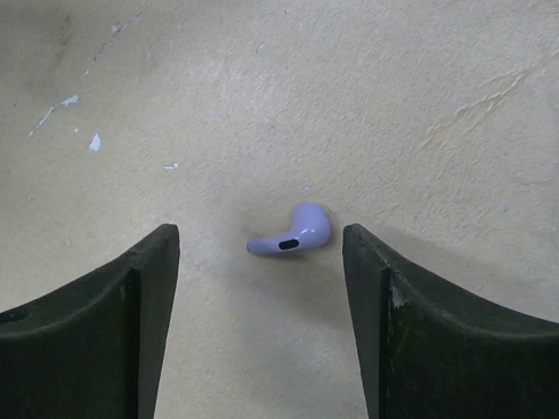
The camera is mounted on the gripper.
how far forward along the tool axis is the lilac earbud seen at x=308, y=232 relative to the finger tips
0.007 metres.
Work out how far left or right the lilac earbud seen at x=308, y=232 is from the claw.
Right: 0.017 metres.
